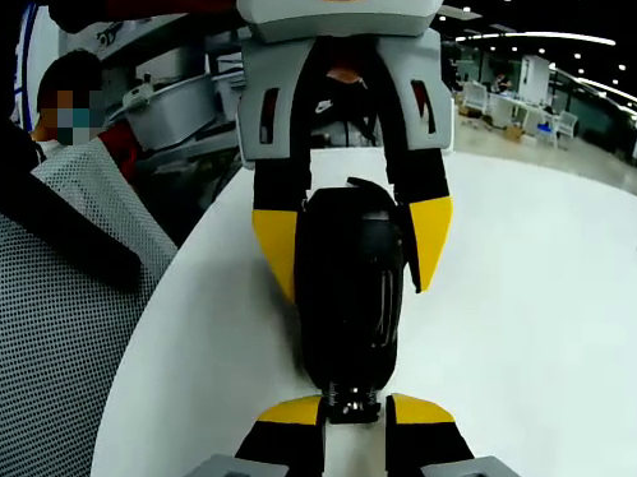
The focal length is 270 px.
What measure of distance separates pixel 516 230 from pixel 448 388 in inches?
7.83

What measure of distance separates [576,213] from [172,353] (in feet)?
1.61

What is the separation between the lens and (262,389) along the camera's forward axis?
13.4 centimetres

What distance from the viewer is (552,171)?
0.39 metres

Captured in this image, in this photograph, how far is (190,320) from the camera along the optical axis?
17.9 centimetres

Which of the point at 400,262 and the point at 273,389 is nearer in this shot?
the point at 400,262

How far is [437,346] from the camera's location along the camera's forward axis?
142 mm

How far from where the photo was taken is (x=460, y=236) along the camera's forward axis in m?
0.23

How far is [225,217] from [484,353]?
0.912ft

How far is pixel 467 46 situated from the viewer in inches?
135.40

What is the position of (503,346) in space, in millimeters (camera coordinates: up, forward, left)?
(-67, 132, -116)

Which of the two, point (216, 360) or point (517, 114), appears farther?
point (517, 114)

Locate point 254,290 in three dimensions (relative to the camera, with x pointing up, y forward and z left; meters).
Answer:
(-0.038, 0.198, 0.049)

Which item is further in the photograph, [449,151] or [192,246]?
[192,246]

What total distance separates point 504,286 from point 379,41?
19.0cm

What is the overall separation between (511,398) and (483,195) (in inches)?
10.06

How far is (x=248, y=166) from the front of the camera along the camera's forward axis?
0.12 meters

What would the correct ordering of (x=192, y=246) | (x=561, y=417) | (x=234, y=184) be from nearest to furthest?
(x=561, y=417)
(x=192, y=246)
(x=234, y=184)

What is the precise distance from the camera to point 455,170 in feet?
1.17

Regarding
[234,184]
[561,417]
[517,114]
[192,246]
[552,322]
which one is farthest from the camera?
[517,114]

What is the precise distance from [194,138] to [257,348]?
1112 millimetres

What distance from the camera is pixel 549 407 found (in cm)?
9.0

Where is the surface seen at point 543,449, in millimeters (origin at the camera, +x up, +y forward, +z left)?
(-112, 72, -117)
